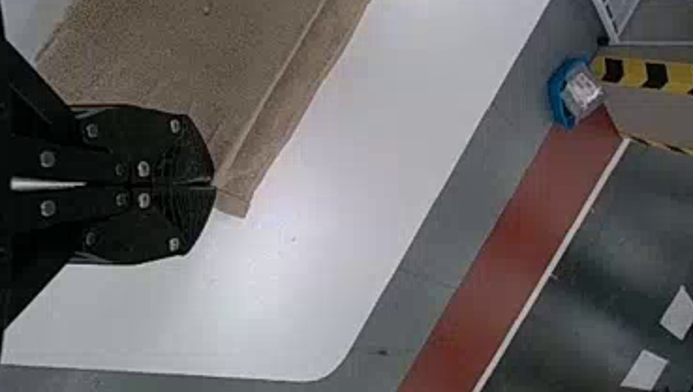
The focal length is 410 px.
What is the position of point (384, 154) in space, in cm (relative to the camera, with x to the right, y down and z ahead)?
(3.9, -4.3, 42.4)

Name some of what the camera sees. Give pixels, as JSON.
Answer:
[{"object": "towel", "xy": [201, 44]}]

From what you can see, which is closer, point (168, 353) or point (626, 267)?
point (168, 353)

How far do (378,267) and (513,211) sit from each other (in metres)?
1.89

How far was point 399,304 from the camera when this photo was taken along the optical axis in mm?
1888

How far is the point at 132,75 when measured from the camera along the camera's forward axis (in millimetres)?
268

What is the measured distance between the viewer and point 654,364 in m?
5.92

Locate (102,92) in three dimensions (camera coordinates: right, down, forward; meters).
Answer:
(-0.159, -0.067, 0.263)

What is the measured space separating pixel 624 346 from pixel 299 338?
5.54m

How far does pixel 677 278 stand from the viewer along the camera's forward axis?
4892mm

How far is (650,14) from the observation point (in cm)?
187.6

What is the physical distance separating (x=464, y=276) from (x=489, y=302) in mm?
397

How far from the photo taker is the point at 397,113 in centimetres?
41.4

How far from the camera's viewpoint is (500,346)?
2705 mm

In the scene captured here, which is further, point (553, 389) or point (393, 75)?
point (553, 389)

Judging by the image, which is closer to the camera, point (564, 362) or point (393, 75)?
point (393, 75)

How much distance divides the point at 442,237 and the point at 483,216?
28.4 cm

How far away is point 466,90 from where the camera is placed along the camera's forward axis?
45.5 cm
